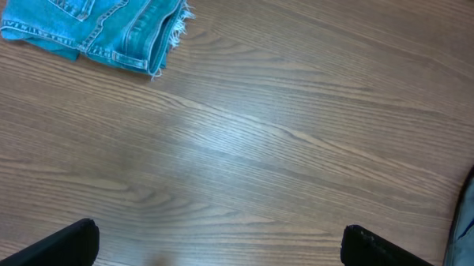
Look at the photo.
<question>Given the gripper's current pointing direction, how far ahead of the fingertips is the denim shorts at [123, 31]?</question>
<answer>11.8 inches</answer>
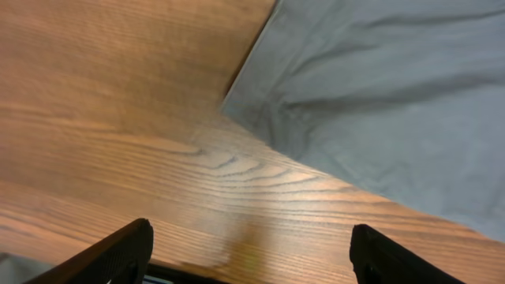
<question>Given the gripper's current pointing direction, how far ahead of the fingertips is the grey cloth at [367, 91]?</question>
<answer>6.6 inches</answer>
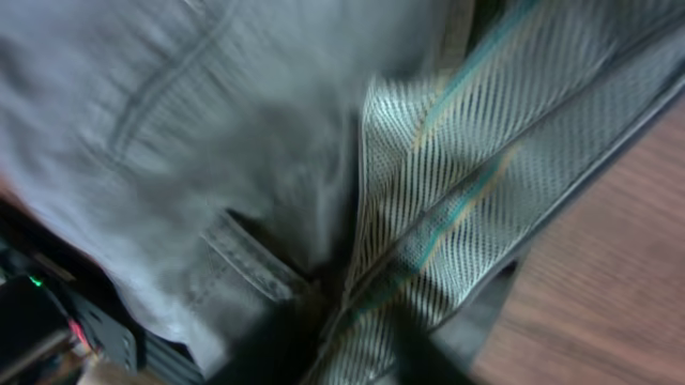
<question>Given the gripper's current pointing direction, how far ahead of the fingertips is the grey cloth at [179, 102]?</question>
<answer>2.0 inches</answer>
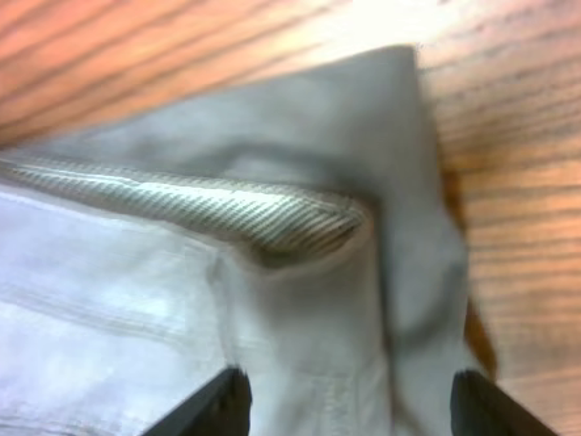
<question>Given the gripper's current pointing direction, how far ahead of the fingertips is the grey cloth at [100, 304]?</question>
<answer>3.0 inches</answer>
